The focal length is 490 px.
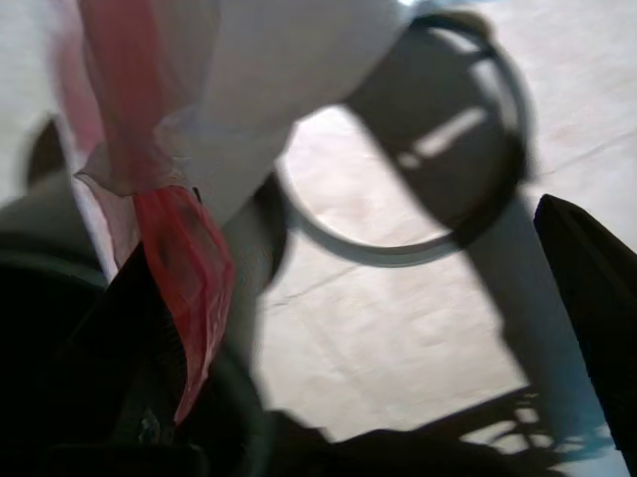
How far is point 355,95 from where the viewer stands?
45.5 cm

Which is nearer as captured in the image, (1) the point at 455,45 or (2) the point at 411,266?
(1) the point at 455,45

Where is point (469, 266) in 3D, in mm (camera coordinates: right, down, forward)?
(171, 31, 547)

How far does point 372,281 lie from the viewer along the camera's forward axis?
56.2cm

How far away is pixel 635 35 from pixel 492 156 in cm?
16.1

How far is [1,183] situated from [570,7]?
57.7 cm

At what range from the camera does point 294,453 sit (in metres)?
0.709

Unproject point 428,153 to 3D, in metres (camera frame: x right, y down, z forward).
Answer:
(0.110, -0.085, 0.481)

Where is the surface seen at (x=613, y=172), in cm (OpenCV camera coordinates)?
(30.1, -6.8, 48.2)

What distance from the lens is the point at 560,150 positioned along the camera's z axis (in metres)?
0.472

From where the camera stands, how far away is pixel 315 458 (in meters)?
0.688

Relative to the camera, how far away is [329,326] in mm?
595

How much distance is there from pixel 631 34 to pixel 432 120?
18.8 cm

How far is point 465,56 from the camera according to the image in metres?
0.432

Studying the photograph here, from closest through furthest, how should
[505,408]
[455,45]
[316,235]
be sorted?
[455,45] → [316,235] → [505,408]

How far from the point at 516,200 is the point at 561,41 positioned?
0.158m

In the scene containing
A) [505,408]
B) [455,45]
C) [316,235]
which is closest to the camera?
[455,45]

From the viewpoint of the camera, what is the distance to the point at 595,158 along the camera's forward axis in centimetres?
47.5

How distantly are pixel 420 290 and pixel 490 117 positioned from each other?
0.211 meters

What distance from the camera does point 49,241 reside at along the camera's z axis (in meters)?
0.238

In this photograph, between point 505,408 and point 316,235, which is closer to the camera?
point 316,235

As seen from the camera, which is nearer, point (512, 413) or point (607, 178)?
point (607, 178)

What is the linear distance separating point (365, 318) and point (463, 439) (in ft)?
0.851
